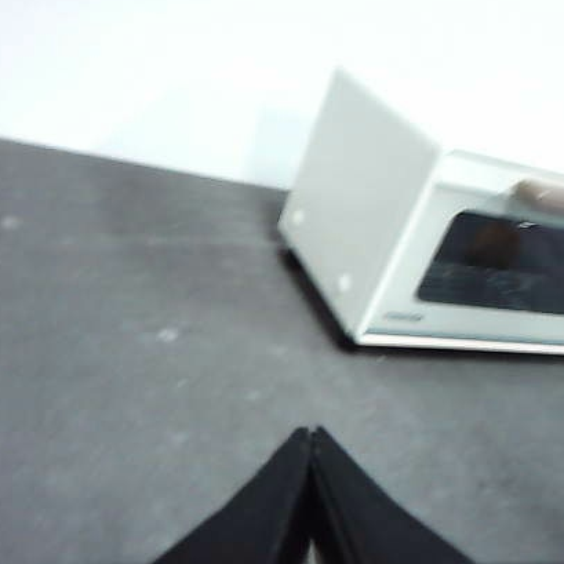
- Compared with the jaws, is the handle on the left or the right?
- Right.
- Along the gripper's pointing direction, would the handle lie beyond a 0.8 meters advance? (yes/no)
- No.
